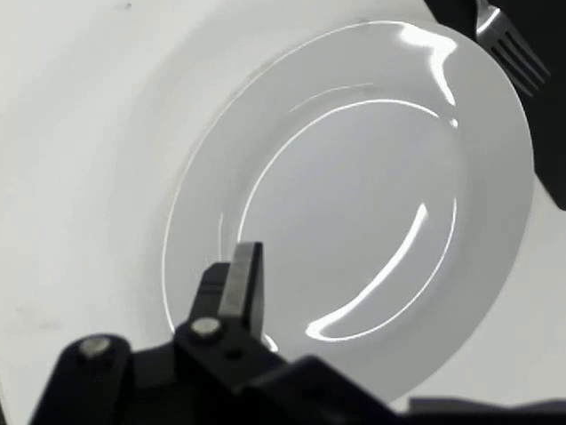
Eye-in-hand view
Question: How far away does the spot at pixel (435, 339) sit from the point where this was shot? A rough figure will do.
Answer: 398 mm.

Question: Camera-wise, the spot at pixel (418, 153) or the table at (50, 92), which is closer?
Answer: The table at (50, 92).

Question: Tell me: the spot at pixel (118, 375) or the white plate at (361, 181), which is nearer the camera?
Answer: The spot at pixel (118, 375).

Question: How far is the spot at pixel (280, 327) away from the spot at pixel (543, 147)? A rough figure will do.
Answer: 213 mm.

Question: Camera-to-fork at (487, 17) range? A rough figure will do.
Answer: 340 mm.

